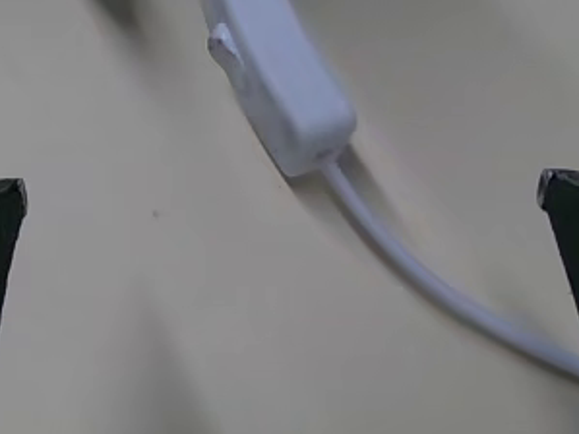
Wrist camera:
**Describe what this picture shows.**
A white plastic box with a white cable lies on a plain pale surface, with dark gripper tips at the left and right edges.

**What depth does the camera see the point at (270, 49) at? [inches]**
6.4

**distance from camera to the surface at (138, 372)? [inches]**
6.4

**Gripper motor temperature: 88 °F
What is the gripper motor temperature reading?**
The gripper motor temperature is 88 °F.

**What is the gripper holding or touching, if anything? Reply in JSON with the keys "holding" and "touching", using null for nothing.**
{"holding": null, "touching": null}

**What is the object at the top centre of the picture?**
It is a white, box-shaped plastic piece with a cable coming out of its end.

